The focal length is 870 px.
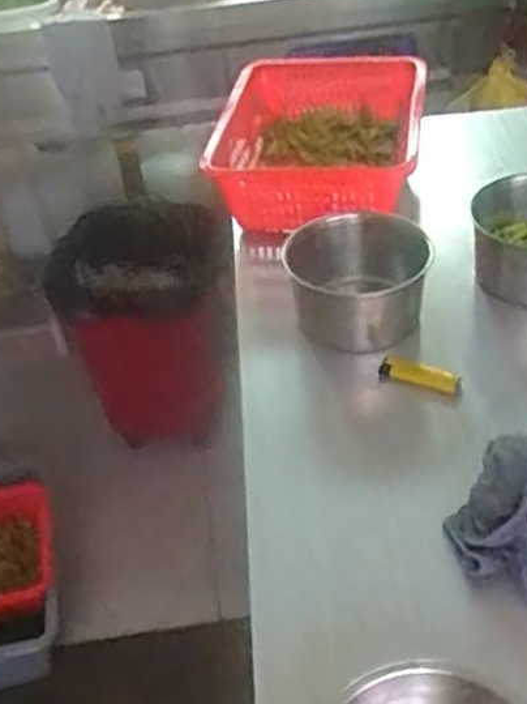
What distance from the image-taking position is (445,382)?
2.683 feet

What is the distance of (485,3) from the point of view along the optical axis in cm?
165.4

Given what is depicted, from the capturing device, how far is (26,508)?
5.230 ft

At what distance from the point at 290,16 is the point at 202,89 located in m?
0.204

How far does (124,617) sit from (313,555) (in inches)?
35.81

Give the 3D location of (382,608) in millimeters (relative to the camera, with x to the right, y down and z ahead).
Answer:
(95, 204, 692)

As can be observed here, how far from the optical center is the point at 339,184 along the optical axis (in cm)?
98.5

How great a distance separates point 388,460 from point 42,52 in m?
1.065

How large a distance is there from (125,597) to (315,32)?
1095 mm

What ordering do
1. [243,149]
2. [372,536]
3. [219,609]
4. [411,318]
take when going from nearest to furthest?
[372,536] < [411,318] < [243,149] < [219,609]

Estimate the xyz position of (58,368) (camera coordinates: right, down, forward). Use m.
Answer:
(-0.455, 0.038, 1.940)

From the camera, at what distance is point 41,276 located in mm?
1876

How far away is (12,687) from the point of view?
1470 mm

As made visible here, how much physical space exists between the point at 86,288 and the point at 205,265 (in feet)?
0.860

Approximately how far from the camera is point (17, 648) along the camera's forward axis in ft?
4.467

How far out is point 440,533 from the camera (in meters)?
0.720

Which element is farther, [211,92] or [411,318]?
[211,92]

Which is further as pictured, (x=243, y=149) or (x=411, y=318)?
(x=243, y=149)

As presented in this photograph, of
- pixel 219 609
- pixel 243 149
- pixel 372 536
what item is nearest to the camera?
pixel 372 536

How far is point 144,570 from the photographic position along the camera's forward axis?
1645 mm

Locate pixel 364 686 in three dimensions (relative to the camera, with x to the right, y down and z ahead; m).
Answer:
(0.066, 0.217, 0.563)

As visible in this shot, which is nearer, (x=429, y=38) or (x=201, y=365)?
(x=429, y=38)

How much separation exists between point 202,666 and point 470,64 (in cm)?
121.6
